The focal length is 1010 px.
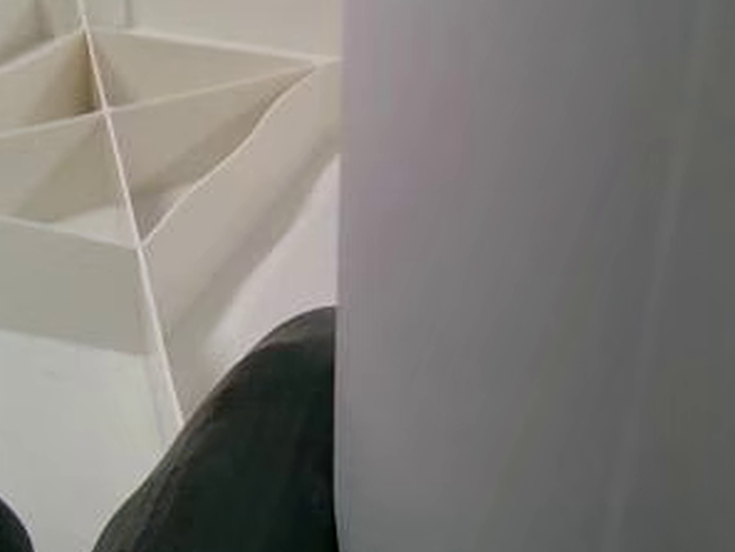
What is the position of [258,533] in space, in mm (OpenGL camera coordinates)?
(-6, -15, -58)

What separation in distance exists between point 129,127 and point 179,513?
1.024 feet

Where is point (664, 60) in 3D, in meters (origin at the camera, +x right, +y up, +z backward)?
(0.016, 0.012, -0.053)

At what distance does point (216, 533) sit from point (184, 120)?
329 millimetres

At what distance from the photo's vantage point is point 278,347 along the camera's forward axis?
7.3cm

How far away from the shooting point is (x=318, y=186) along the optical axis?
0.383 m

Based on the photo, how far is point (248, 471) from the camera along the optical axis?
0.203 feet

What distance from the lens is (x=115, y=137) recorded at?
333 mm

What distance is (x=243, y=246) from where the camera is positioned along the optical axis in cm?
33.4

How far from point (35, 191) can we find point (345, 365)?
28.6cm

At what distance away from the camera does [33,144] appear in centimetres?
32.8

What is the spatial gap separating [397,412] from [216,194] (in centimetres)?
27.3

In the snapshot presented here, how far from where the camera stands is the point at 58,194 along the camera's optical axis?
1.083 feet

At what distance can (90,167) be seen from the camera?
0.339 metres

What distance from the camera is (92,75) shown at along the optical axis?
0.419 metres

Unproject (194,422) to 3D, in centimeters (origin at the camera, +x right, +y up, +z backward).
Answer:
(-1.2, -1.0, -6.8)
